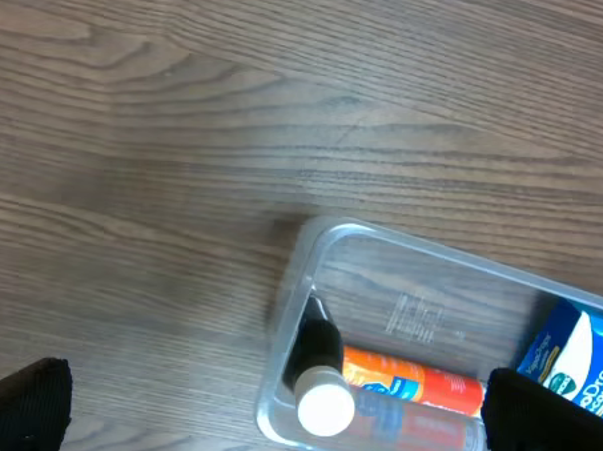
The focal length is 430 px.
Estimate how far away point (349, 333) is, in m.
0.339
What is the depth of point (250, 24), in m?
0.292
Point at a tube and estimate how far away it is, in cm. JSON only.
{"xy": [407, 385], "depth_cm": 31.6}
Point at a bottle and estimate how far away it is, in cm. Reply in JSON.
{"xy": [321, 391], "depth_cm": 21.9}
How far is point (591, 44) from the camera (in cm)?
31.6
